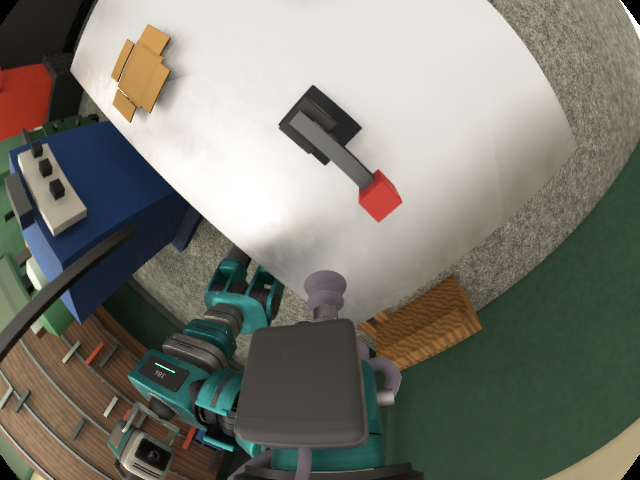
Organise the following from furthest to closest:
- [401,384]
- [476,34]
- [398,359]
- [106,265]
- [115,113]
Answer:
[401,384] > [398,359] > [106,265] > [115,113] > [476,34]

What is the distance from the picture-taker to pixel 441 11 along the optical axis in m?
0.258

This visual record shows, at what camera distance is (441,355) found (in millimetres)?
1616

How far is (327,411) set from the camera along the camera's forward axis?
41 millimetres

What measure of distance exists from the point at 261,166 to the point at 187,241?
54.63 inches

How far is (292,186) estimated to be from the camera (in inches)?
19.93

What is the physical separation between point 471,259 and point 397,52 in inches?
59.67

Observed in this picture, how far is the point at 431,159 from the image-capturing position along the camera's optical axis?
42.4 centimetres

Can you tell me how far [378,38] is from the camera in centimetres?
32.2

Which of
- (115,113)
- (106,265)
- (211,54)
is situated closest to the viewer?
(211,54)

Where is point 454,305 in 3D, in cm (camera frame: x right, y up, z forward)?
(86.9, -42.3, 128.6)

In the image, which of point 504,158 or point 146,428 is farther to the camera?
point 146,428

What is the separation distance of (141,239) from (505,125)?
60.18 inches

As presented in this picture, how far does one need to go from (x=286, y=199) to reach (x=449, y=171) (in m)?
0.370

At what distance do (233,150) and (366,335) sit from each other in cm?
190.0

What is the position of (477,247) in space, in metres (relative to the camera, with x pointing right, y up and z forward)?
(1.099, -0.052, 1.363)

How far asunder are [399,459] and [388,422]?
15.06 inches

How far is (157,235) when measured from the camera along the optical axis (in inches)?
46.39

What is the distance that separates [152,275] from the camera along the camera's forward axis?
2121 mm

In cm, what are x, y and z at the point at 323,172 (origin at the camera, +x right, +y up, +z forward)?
(0.7, 14.4, 48.0)

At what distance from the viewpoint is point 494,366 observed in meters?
1.146

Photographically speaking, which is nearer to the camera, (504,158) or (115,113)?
(504,158)

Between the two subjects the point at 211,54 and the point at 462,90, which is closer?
the point at 462,90
